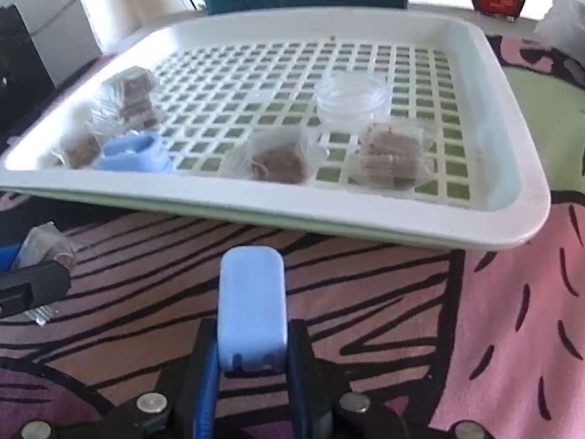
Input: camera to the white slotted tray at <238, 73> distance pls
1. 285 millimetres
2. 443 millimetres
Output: 1
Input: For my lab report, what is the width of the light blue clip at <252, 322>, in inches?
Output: 0.8 inches
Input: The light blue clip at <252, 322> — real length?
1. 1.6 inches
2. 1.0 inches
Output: 1
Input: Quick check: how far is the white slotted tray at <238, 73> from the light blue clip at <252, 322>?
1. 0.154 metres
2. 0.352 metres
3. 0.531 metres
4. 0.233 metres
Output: 4
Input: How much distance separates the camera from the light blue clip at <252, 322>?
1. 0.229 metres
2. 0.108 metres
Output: 2
